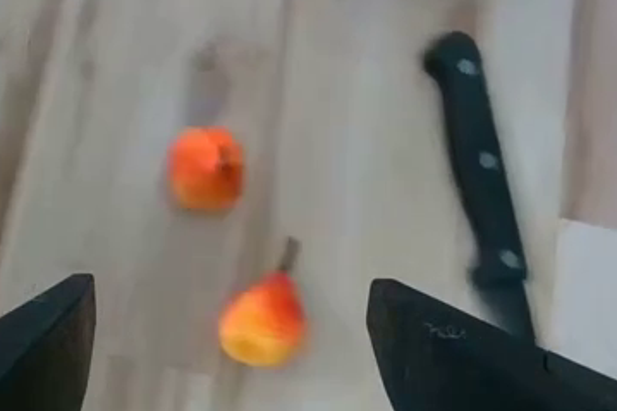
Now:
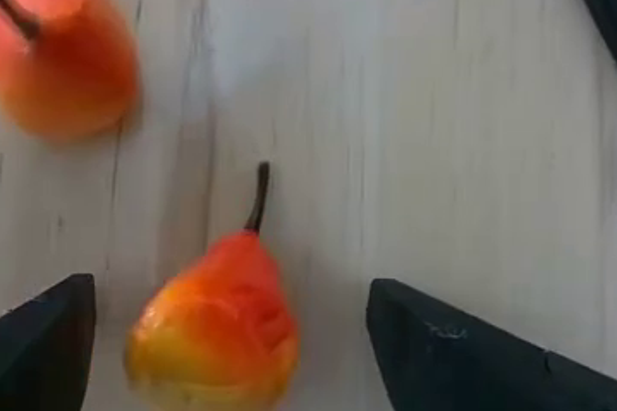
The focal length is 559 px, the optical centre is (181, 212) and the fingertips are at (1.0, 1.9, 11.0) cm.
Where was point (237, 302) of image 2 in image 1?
[276, 305]
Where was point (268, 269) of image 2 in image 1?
[292, 290]
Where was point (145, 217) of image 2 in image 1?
[229, 258]
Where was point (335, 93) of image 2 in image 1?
[330, 207]
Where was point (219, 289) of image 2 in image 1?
[268, 299]
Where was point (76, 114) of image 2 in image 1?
[212, 202]
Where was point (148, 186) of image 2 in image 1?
[232, 241]
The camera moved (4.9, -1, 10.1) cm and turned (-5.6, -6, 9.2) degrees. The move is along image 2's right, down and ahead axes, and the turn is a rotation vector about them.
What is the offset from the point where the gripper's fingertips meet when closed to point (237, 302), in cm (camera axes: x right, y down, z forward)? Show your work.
Same point in image 1: (276, 305)
Lens distortion: small
Without the rotation = (276, 305) rotated by (5.6, 6, -9.2) degrees = (346, 230)
Shift in x = 346 − 237 = 109 px
Pixels from centre = 346 − 181 = 165 px
Depth = (focal length × move right − pixels from centre × move ahead) ÷ shift = (559 × 4.9 − 165 × 10.1) ÷ 109 = (2739.1 − 1666.5) ÷ 109 = 1072.6 ÷ 109 = 9.8 cm
Right of the camera = (x − centre x) × depth ÷ focal length = (237 − 181) × 9.8 ÷ 559 = 1.0 cm
Down from the camera = (y − centre y) × depth ÷ focal length = (302 − 212) × 9.8 ÷ 559 = 1.6 cm
From the fingertips = (right, down, depth) − fingertips = (1.0, 1.6, 9.8) − (1.0, 1.9, 11.0) = (0.0, -0.3, -1.2) cm
Between the fingers? yes
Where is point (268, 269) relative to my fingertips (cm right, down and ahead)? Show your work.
Same point in image 1: (292, 290)
Lens distortion: small
Without the rotation = (292, 290) rotated by (5.6, 6, -9.2) degrees = (360, 213)
Shift in x = 360 − 268 = 92 px
Pixels from centre = 360 − 181 = 179 px
Depth = (focal length × move right − pixels from centre × move ahead) ÷ shift = (559 × 4.9 − 179 × 10.1) ÷ 92 = (2739.1 − 1807.9) ÷ 92 = 931.2 ÷ 92 = 10.1 cm
Right of the camera = (x − centre x) × depth ÷ focal length = (268 − 181) × 10.1 ÷ 559 = 1.6 cm
Down from the camera = (y − centre y) × depth ÷ focal length = (269 − 212) × 10.1 ÷ 559 = 1.0 cm
From the fingertips = (right, down, depth) − fingertips = (1.6, 1.0, 10.1) − (1.0, 1.9, 11.0) = (0.6, -0.9, -0.9) cm
Between the fingers? maybe
